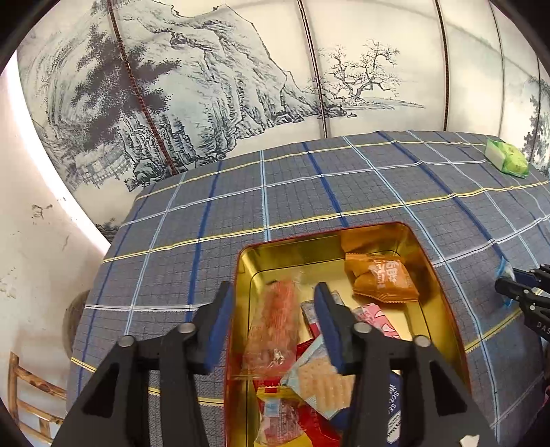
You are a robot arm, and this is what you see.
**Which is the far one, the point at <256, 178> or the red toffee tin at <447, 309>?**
The point at <256, 178>

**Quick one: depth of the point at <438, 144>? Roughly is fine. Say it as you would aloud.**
Thirty-nine centimetres

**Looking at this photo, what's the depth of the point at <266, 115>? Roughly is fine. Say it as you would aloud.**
Fifty-five centimetres

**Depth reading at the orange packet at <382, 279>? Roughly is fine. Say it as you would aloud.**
Seventeen centimetres

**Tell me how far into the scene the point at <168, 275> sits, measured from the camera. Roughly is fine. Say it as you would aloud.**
Twenty-seven centimetres

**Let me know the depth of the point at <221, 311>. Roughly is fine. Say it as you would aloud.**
Nine centimetres

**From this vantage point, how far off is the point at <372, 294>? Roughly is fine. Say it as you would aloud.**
Eighteen centimetres

